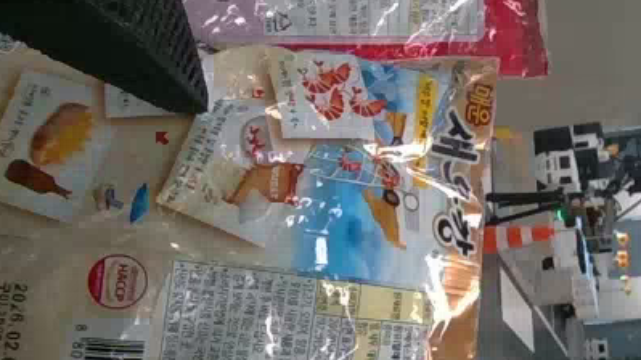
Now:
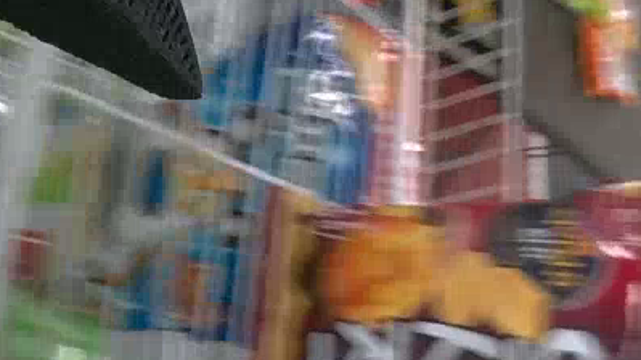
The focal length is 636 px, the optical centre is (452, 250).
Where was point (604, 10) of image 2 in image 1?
hidden
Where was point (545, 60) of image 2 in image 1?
hidden
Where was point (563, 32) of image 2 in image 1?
hidden
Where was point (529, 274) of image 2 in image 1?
out of view
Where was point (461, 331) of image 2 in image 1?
out of view
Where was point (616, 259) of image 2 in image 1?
out of view
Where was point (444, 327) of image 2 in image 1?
out of view
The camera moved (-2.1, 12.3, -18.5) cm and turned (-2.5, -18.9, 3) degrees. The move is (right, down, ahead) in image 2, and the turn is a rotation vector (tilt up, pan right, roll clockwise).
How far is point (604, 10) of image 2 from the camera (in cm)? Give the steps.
Same point in image 1: hidden, so can't triangulate
Estimated depth ≈ 136.8 cm
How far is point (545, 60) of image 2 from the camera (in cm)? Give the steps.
Same point in image 1: hidden, so can't triangulate
Estimated depth ≈ 119.5 cm
